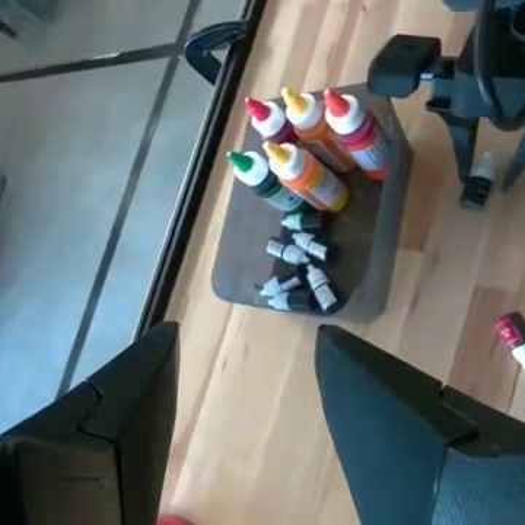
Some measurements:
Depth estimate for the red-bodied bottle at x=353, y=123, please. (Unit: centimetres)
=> Around 36.6cm.
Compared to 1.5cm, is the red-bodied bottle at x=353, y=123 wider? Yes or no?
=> yes
